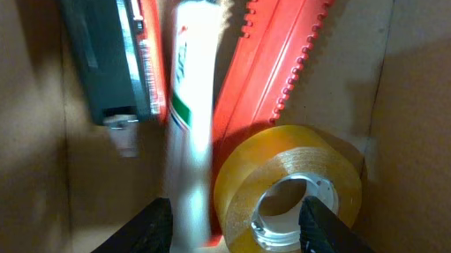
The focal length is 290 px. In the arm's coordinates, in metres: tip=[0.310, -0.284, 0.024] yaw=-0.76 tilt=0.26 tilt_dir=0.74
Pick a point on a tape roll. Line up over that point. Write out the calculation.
Tape roll: at (285, 164)
Where the gripper would land: (228, 204)
Gap right in the picture ≈ 0.020 m
Gap up in the picture ≈ 0.014 m
Picture right, in the arm's axes = (cos(yaw), sin(yaw)) = (cos(-0.76), sin(-0.76)) = (0.725, -0.689)
Picture up, in the arm's axes = (-sin(yaw), cos(yaw)) = (0.689, 0.725)
Move = gap right × picture right + gap up × picture up = 0.020 × (0.725, -0.689) + 0.014 × (0.689, 0.725) = (0.024, -0.004) m
Goal = tip + move = (0.310, -0.284) + (0.024, -0.004) = (0.334, -0.288) m
Distance to move = √(0.024² + (-0.004)²) = 0.024 m
Lined up before the move (within 0.02 m)? 0.024 ≥ 0.02, so no
